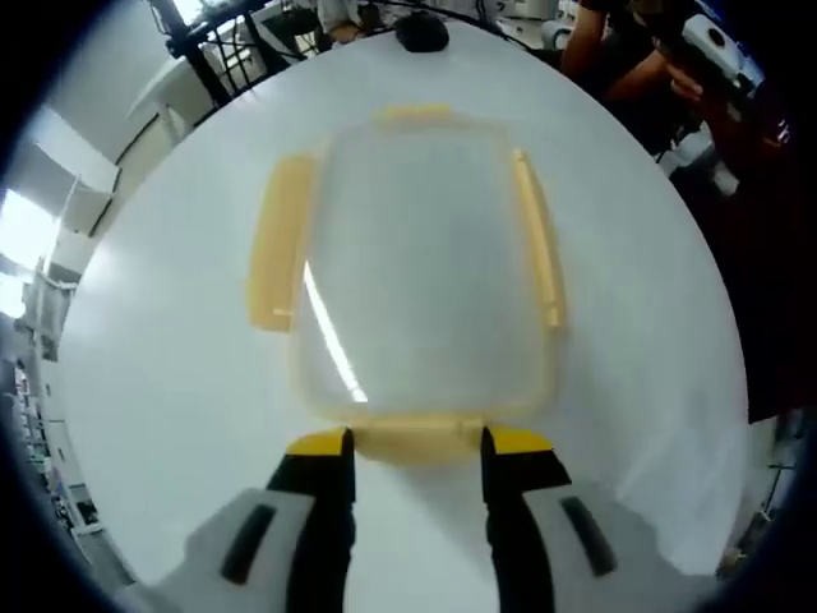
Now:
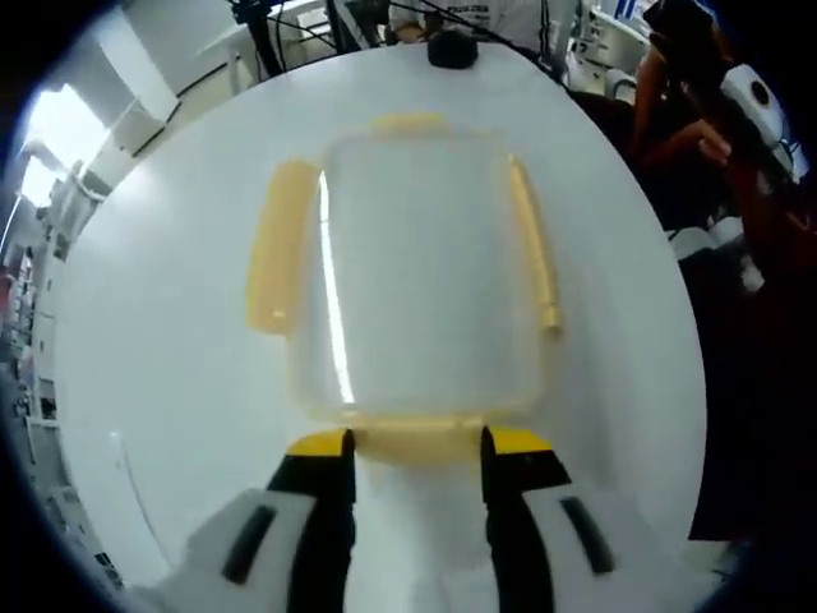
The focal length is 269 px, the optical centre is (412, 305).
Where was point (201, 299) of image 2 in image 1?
[261, 334]
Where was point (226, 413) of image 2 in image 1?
hidden
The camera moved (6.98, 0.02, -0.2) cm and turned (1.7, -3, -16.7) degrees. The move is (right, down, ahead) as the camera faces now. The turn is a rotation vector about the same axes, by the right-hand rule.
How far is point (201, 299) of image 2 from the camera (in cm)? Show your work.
In image 1: (261, 334)
Lens distortion: too large to triangulate
Estimated depth ~ 15.6 cm
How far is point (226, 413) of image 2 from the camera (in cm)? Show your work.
In image 1: hidden, so can't triangulate
Estimated depth ~ 13.5 cm
